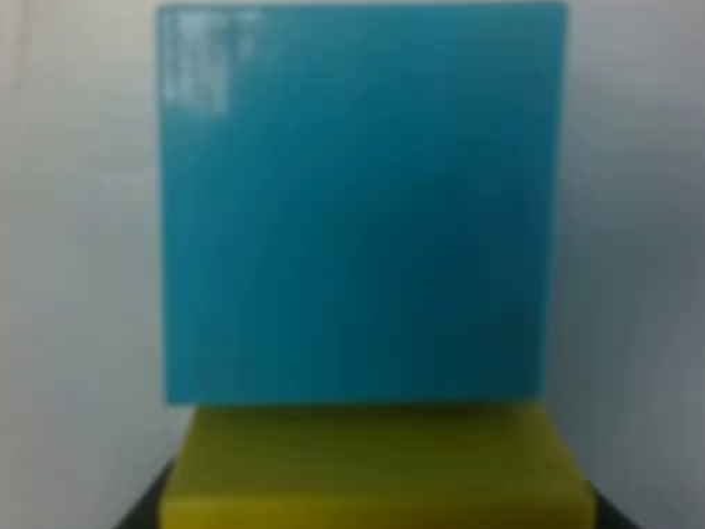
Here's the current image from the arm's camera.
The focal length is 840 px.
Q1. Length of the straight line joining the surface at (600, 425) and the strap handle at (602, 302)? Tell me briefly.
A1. I'd need a view that shows the strap handle, and this one doesn't.

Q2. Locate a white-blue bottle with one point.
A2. I don't see any white-blue bottle in this image.

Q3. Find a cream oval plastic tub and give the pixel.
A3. This image doesn't seem to have a cream oval plastic tub in it.

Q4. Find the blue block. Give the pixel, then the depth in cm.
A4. (359, 203), 8.9 centimeters

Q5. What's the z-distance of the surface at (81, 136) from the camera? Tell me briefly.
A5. Roughly 11.7 centimeters from the viewpoint.

